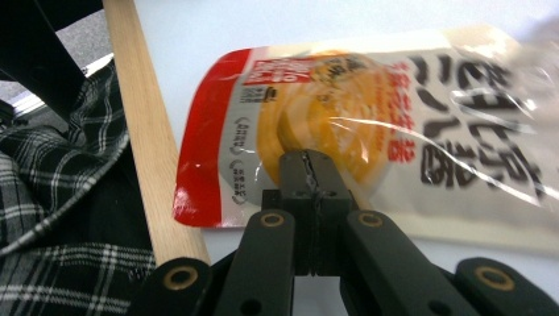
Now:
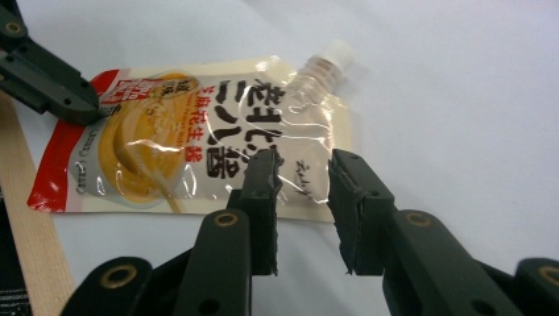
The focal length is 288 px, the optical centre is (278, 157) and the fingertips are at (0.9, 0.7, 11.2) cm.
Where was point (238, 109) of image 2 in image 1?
[447, 93]
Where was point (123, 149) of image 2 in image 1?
[295, 142]
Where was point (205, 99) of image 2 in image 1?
[400, 76]
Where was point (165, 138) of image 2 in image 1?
[356, 126]
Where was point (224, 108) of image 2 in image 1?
[428, 91]
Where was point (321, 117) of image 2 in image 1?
out of view
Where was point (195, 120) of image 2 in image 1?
[396, 103]
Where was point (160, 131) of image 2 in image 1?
[345, 115]
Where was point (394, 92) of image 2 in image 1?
out of view
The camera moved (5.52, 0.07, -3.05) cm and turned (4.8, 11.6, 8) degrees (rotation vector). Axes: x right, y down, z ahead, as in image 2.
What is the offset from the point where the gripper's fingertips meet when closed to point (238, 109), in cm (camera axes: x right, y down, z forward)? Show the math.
Same point in image 1: (447, 93)
Lens distortion: small
Corrected for the turn = (447, 93) rotated by (-4.8, -11.6, -8) degrees = (367, 106)
Parallax in x = 367 - 238 = 129 px
Pixels from centre = 367 - 278 = 89 px
Depth = (focal length * move right - pixels from centre * move ahead) / parallax = (288 * 5.52 - 89 * (-3.05)) / 129 = (1589.76 - (-271.45)) / 129 = 1861.21 / 129 = 14.4 cm
Right of the camera = (x - centre x) * depth / focal length = (238 - 278) * 14.4 / 288 = -2.0 cm
Down from the camera = (y - centre y) * depth / focal length = (109 - 157) * 14.4 / 288 = -2.4 cm
From the fingertips = (right, down, depth) - fingertips = (-2.0, -2.4, 14.4) - (0.9, 0.7, 11.2) = (-2.9, -3.1, 3.2) cm
Between the fingers? no
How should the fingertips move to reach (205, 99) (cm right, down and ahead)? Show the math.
Same point in image 1: (400, 76)
Lens distortion: small
Corrected for the turn = (400, 76) rotated by (-4.8, -11.6, -8) degrees = (325, 94)
Parallax in x = 325 - 205 = 120 px
Pixels from centre = 325 - 278 = 47 px
Depth = (focal length * move right - pixels from centre * move ahead) / parallax = (288 * 5.52 - 47 * (-3.05)) / 120 = (1589.76 - (-143.35)) / 120 = 1733.11 / 120 = 14.4 cm
Right of the camera = (x - centre x) * depth / focal length = (205 - 278) * 14.4 / 288 = -3.7 cm
Down from the camera = (y - centre y) * depth / focal length = (99 - 157) * 14.4 / 288 = -2.9 cm
From the fingertips = (right, down, depth) - fingertips = (-3.7, -2.9, 14.4) - (0.9, 0.7, 11.2) = (-4.6, -3.6, 3.2) cm
Between the fingers? no
